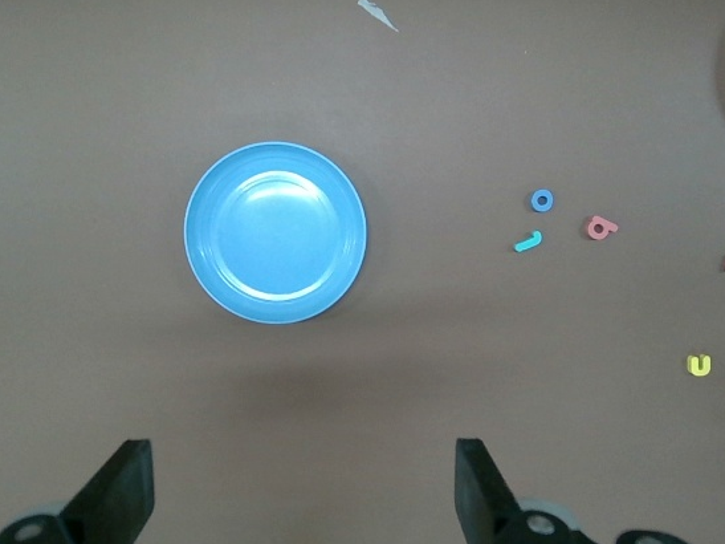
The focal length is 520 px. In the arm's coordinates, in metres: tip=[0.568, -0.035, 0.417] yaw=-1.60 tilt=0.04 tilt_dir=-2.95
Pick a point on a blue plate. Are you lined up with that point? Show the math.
Blue plate: at (275, 231)
Going straight down, the gripper lands at: (326, 262)
Offset right in the image ≈ -0.056 m
Offset up in the image ≈ 0.036 m
Image right, in the arm's axes = (cos(yaw), sin(yaw)) = (cos(-1.60), sin(-1.60)) = (-0.029, -1.000)
Image up, in the arm's axes = (-sin(yaw), cos(yaw)) = (1.000, -0.029)
Move = offset right · image right + offset up · image up = -0.056 · (-0.029, -1.000) + 0.036 · (1.000, -0.029) = (0.038, 0.055) m
Goal = tip + move = (0.568, -0.035) + (0.038, 0.055) = (0.606, 0.020) m
Length of the move = √(0.038² + 0.055²) = 0.067 m
Lined up (within 0.02 m)? 0.067 ≥ 0.02, so no
